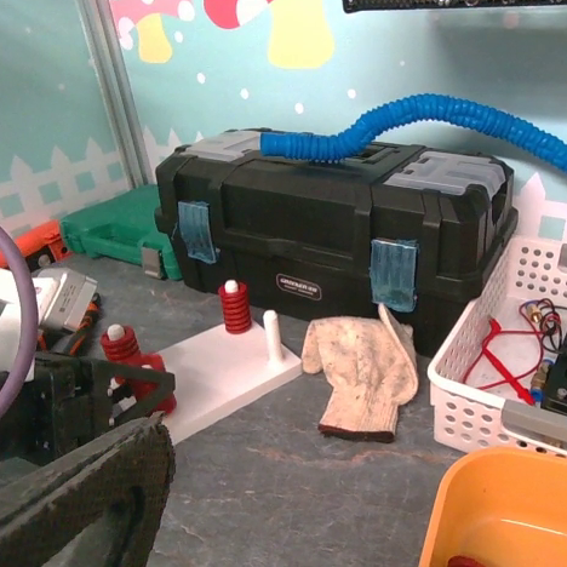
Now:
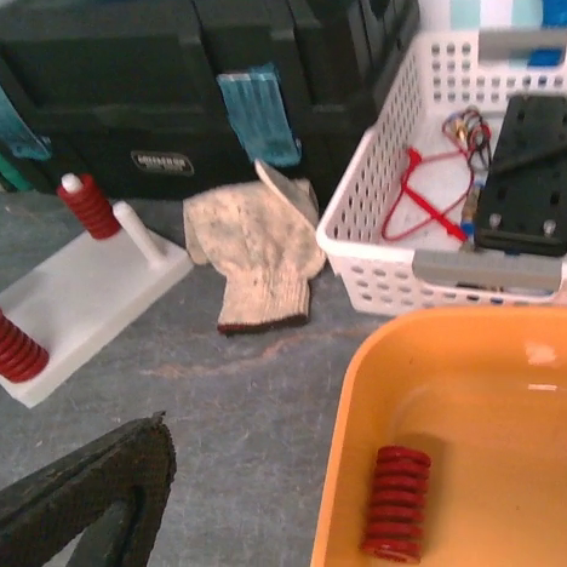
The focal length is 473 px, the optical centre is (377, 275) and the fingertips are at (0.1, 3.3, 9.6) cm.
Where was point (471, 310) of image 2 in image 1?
[544, 457]
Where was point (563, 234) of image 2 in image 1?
out of view
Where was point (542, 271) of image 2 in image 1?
out of view
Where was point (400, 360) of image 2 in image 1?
[477, 487]
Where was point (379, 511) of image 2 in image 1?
out of view
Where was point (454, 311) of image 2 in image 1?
[531, 455]
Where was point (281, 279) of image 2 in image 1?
[378, 400]
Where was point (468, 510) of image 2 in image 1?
out of view
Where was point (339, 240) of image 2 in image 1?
[444, 378]
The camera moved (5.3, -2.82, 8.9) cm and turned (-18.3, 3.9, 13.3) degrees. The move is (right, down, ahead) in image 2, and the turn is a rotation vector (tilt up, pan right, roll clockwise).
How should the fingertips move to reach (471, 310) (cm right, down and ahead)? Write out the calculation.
Match in image 1: (544, 457)
Lens distortion: small
Corrected for the turn = (544, 457) rotated by (18.3, -3.9, -13.3) degrees = (518, 261)
Parallax in y = 261 − 310 = -49 px
Pixels from centre = 261 − 275 = -14 px
Depth = (focal length × move down − pixels from centre × move ahead) / parallax = (473 × (-2.82) − (-14) × 8.9) / (-49) = (-1333.86 − (-124.6)) / (-49) = -1209.26 / (-49) = 24.7 cm
Right of the camera = (x − centre x) × depth / focal length = (471 − 377) × 24.7 / 473 = 4.9 cm
Down from the camera = (y − centre y) × depth / focal length = (310 − 275) × 24.7 / 473 = 1.8 cm
From the fingertips = (right, down, depth) − fingertips = (4.9, 1.8, 24.7) − (0.1, 3.3, 9.6) = (4.8, -1.5, 15.1) cm
Between the fingers? no
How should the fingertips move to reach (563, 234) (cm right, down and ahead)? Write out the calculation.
Match in image 1: out of view, so can't triangulate
Estimated depth ≈ 32.3 cm
Right of the camera ≈ 12.9 cm
Down from the camera ≈ -2.8 cm
From the fingertips = (right, down, depth) − fingertips = (12.9, -2.8, 32.3) − (0.1, 3.3, 9.6) = (12.8, -6.1, 22.7) cm
Between the fingers? no
